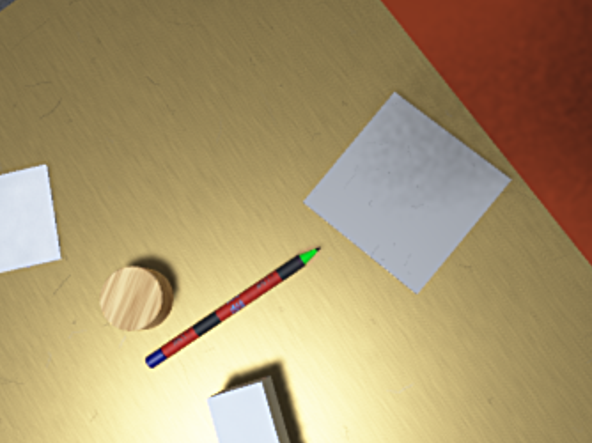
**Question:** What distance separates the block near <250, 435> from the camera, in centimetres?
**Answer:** ~35.5 centimetres.

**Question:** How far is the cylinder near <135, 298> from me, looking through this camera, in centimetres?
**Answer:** ~38.7 centimetres.

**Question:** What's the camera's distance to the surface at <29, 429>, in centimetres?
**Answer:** ~40.7 centimetres.

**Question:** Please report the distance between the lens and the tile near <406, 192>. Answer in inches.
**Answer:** ~15.7 inches.

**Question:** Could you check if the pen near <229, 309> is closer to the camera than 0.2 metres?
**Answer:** No.

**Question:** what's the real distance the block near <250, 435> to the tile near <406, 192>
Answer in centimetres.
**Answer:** ~18.5 centimetres.

